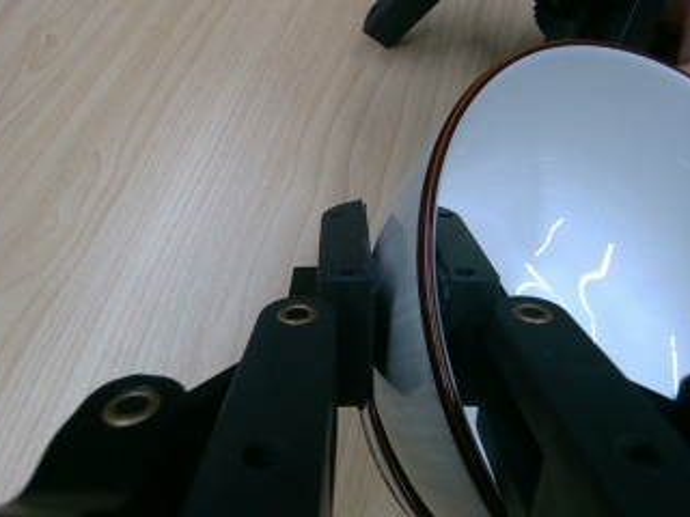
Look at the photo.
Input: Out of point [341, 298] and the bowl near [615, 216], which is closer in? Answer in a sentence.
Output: Point [341, 298] is closer.
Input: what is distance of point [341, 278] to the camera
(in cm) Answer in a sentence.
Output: I'd say 8.4cm.
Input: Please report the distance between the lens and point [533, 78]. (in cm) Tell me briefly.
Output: 12.9cm.
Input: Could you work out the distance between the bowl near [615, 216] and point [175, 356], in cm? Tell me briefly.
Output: Close to 18.2cm.
